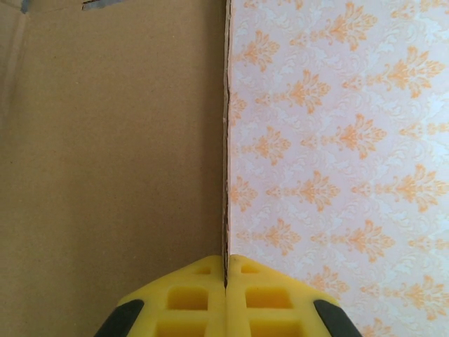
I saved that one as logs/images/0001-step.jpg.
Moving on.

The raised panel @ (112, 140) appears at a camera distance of 16 cm.
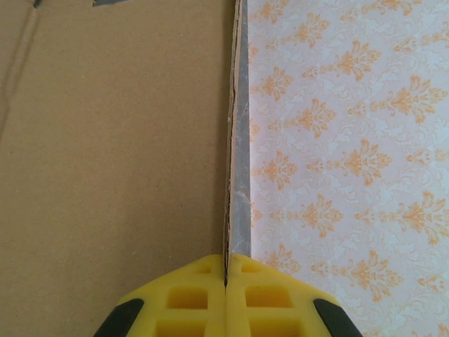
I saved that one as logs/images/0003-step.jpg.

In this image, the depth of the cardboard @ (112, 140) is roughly 16 cm.
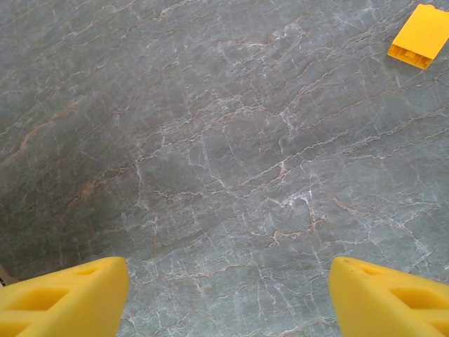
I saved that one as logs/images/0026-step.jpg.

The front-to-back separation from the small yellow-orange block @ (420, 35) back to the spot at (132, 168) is 6 cm.
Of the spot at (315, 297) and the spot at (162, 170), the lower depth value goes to the spot at (315, 297).
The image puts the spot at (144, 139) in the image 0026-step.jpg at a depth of 27 cm.
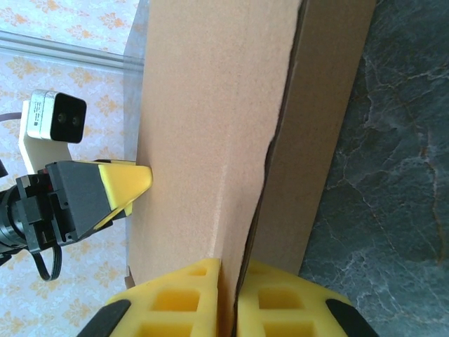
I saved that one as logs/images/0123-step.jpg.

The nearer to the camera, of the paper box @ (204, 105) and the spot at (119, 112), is the paper box @ (204, 105).
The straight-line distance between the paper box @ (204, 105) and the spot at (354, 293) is 10 cm.
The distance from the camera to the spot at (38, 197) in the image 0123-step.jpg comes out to 20 cm.
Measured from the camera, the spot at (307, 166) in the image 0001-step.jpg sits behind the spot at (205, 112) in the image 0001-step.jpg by 25 cm.
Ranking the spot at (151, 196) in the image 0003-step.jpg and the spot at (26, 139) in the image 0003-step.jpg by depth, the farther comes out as the spot at (26, 139) in the image 0003-step.jpg.
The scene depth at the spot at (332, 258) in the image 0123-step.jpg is 12 cm.
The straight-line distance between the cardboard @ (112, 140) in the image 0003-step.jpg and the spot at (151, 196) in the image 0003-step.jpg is 4 cm.
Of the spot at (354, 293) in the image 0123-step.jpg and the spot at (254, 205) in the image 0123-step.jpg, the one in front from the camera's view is the spot at (254, 205) in the image 0123-step.jpg.
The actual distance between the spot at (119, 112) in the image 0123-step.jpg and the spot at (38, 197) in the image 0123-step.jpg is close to 57 cm.
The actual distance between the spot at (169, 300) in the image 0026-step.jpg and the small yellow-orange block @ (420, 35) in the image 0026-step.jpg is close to 29 cm.
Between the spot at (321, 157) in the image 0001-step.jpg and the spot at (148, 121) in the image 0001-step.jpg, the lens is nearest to the spot at (148, 121) in the image 0001-step.jpg.
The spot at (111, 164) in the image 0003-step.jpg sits 16 cm from the camera.
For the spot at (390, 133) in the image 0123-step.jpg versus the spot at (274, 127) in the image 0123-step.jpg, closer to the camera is the spot at (274, 127) in the image 0123-step.jpg.
